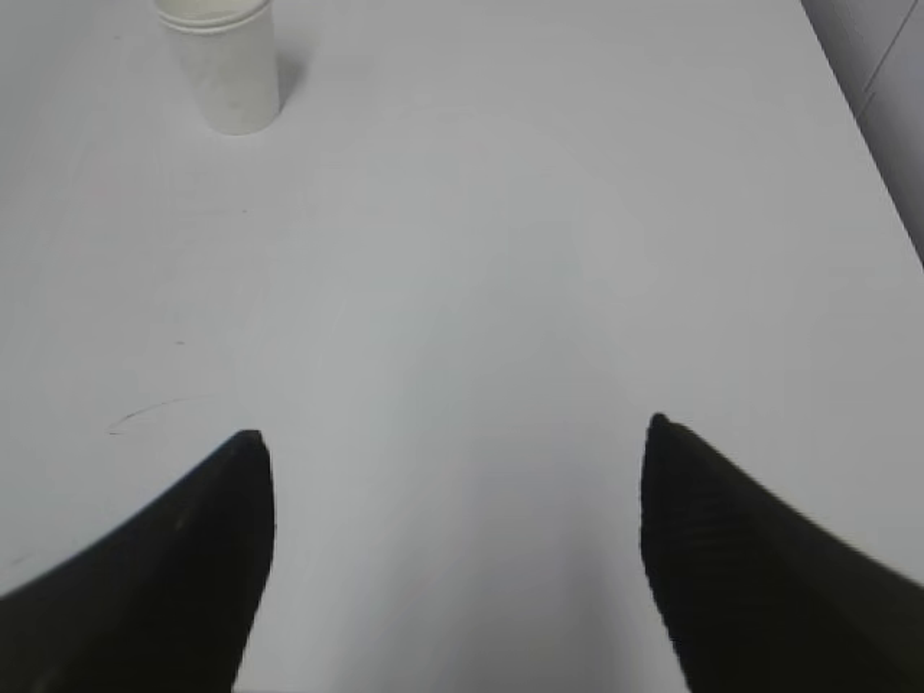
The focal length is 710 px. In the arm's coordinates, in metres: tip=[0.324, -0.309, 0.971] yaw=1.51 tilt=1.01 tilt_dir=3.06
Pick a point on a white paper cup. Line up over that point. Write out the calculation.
White paper cup: at (223, 42)
Going straight down, the gripper lands at: (435, 655)
Error right in the picture ≈ -0.127 m
Error up in the picture ≈ 0.326 m
Picture right, in the arm's axes = (cos(yaw), sin(yaw)) = (cos(1.51), sin(1.51)) = (0.061, 0.998)
Picture up, in the arm's axes = (-sin(yaw), cos(yaw)) = (-0.998, 0.061)
Move = error right · picture right + error up · picture up = -0.127 · (0.061, 0.998) + 0.326 · (-0.998, 0.061) = (-0.333, -0.107) m
Target = tip + move = (0.324, -0.309) + (-0.333, -0.107) = (-0.009, -0.416) m
Distance to move = √((-0.333)² + (-0.107)²) = 0.350 m
Lined up before the move (within 0.02 m)? 0.350 ≥ 0.02, so no
